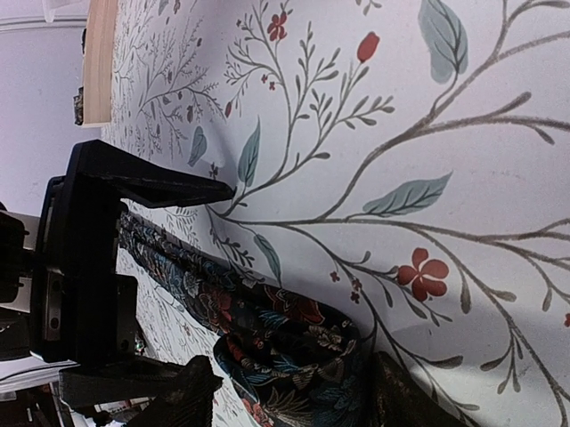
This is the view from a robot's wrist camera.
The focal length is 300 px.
Question: depth from camera for pixel (454, 337)
(in millimetres) Answer in JSON.
Answer: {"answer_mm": 71}

Question: Calculate the distance from pixel (310, 209) to pixel (454, 337). (in millimetres) Answer in JSON.
Answer: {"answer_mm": 66}

Question: Depth of pixel (310, 209) from the viewer? (in millimetres) Answer in JSON.
Answer: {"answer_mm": 110}

Question: How far is pixel (172, 397) from pixel (454, 190)? (in millimetres) Answer in JSON.
Answer: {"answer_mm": 89}

Question: Between pixel (349, 196) and pixel (454, 190), what's closest to the camera? Answer in JSON.
Answer: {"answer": "pixel (454, 190)"}

Question: I'd like the distance from the camera to pixel (172, 397). (in millimetres) Answer in JSON.
Answer: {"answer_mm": 65}

